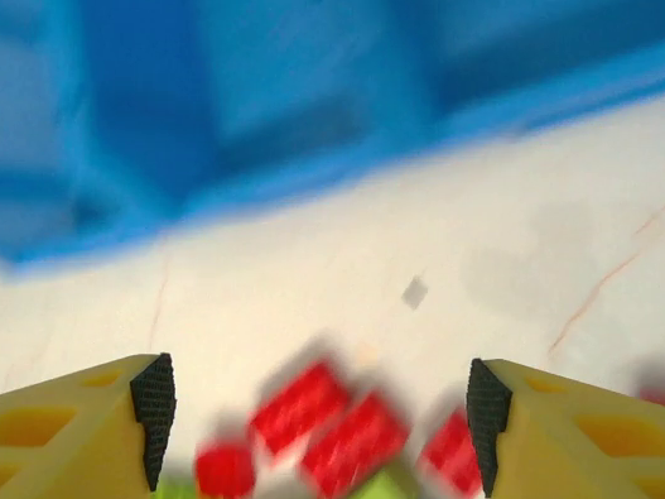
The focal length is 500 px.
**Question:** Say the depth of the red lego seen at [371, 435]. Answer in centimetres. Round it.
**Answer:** Approx. 27 cm

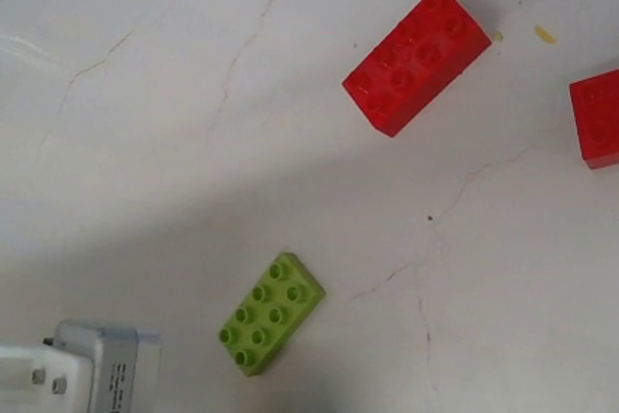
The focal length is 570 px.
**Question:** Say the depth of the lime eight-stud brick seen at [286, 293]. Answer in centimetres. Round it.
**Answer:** Approx. 29 cm

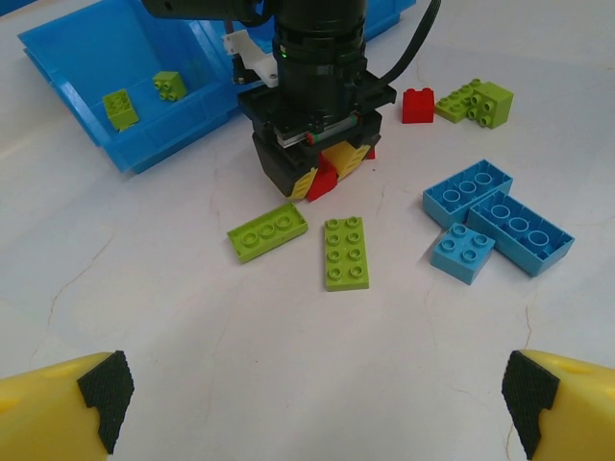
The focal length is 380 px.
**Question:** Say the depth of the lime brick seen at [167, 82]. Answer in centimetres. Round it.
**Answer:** Approx. 49 cm

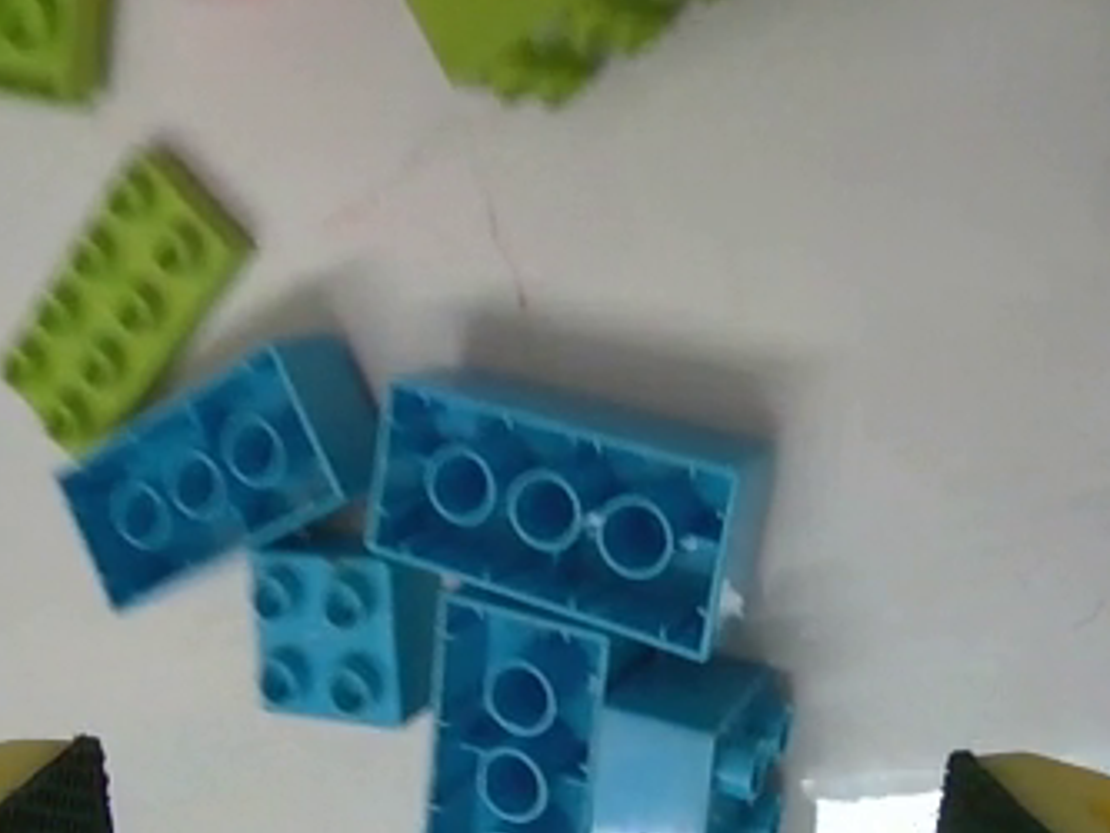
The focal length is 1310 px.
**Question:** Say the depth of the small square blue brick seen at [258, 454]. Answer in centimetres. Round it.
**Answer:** Approx. 25 cm

